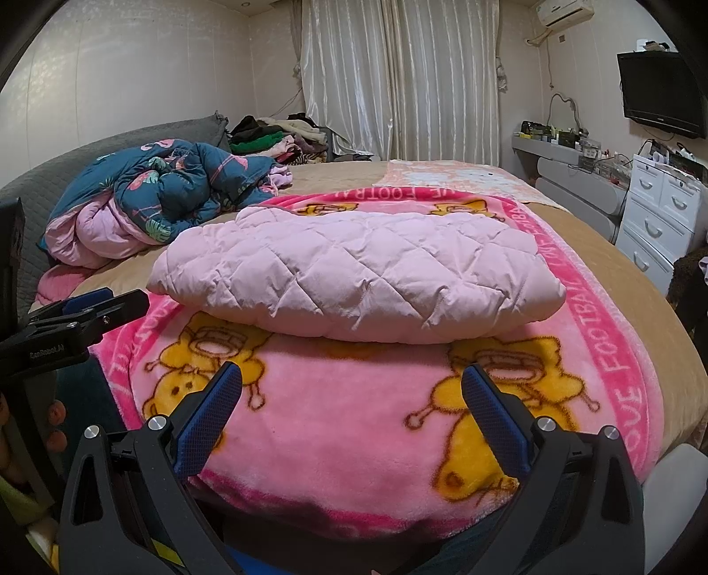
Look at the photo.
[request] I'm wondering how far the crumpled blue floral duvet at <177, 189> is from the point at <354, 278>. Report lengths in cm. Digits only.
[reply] 92.0
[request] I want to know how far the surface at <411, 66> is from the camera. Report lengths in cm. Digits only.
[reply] 201.9
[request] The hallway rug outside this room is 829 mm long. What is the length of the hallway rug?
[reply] 829 mm
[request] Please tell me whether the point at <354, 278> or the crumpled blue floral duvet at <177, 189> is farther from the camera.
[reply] crumpled blue floral duvet
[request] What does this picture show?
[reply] A bedroom seen from a gripper camera, with a folded pale pink quilted item lying on a pink cartoon blanket on a bed, a bunched-up blue floral cover to the left, and a wall-mounted TV and white drawers to the right.
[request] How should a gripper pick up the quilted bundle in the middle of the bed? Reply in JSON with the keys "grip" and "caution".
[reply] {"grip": "Pinch a thick fold of the padded fabric and lift slowly", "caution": "It is soft and may unfold or sag, so support it and avoid catching the blanket underneath"}
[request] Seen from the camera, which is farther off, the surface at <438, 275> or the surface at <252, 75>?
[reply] surface at <252, 75>
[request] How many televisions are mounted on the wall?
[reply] Just one
